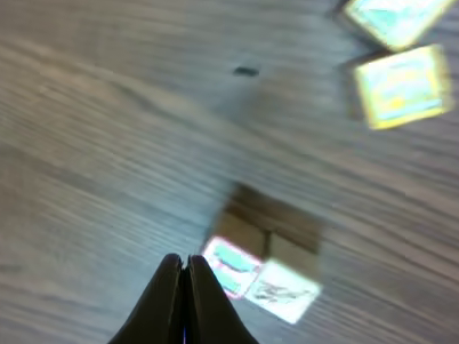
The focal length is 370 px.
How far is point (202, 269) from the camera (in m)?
0.081
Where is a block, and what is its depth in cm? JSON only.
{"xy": [403, 81], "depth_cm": 15.4}
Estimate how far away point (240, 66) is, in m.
0.199
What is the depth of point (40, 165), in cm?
24.9
